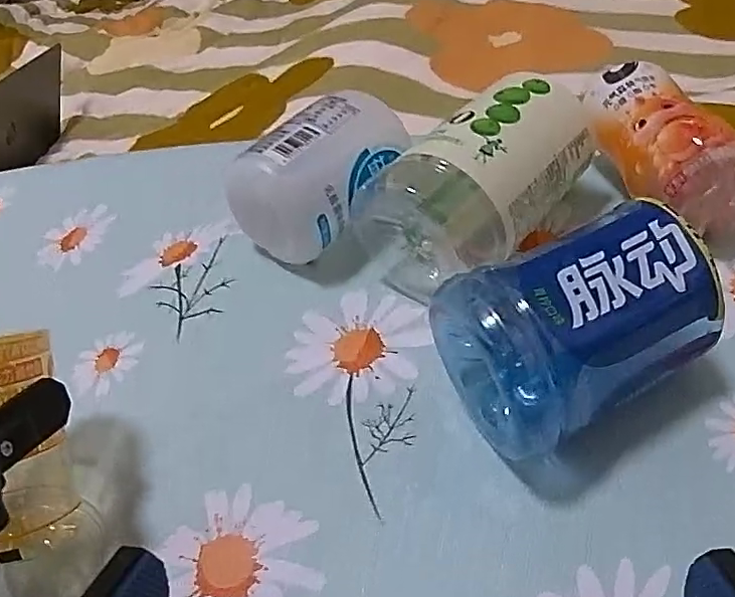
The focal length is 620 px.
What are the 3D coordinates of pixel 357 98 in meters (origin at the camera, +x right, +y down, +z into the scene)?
(-0.006, -0.096, 0.288)

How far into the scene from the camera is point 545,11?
0.85m

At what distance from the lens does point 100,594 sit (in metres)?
0.09

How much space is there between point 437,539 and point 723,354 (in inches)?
5.33

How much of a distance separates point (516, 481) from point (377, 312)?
0.10 metres

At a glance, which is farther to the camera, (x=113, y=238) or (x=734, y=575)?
(x=113, y=238)

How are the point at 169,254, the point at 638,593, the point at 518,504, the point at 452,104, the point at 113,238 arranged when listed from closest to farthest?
the point at 638,593
the point at 518,504
the point at 169,254
the point at 113,238
the point at 452,104

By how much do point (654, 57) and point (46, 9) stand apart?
4.927 ft

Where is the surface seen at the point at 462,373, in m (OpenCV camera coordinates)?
(0.033, 0.026, 0.213)

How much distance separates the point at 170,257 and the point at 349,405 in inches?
5.94

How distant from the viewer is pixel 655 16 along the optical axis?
2.610ft

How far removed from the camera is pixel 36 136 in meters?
0.93

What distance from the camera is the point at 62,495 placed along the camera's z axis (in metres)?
0.21

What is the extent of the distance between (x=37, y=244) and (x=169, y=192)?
103 mm

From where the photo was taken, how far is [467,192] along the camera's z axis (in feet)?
0.75

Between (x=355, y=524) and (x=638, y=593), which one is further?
(x=355, y=524)

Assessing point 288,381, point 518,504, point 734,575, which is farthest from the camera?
point 288,381

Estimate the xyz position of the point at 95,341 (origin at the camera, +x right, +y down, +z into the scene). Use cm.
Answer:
(-14.2, 1.9, 29.9)

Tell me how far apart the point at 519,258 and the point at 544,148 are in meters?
0.08

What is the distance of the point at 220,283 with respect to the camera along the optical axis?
30.4 centimetres

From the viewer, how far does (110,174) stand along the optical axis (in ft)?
1.36

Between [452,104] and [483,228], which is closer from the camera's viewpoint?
[483,228]

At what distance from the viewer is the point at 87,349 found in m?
0.30
